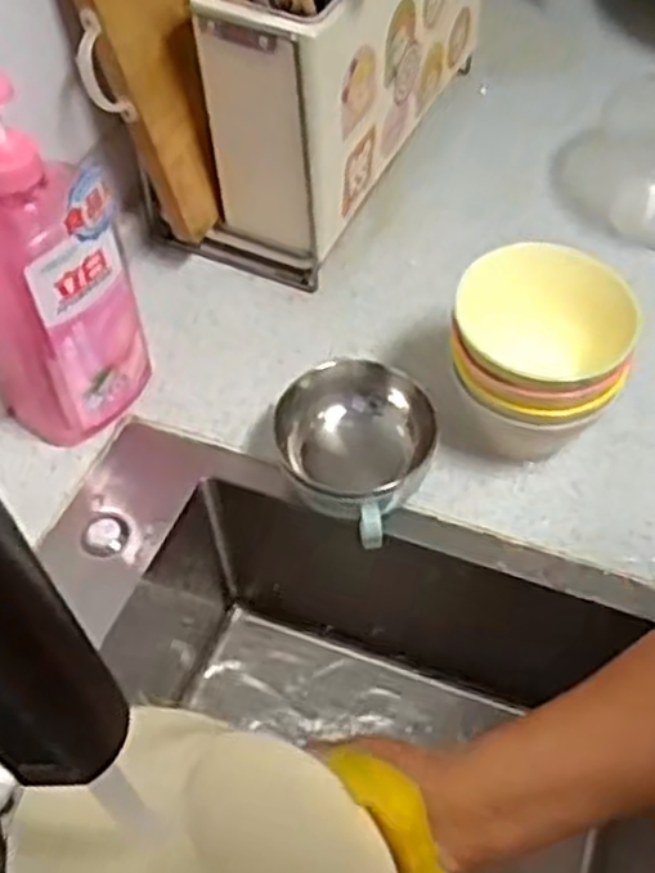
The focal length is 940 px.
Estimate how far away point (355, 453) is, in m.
0.607
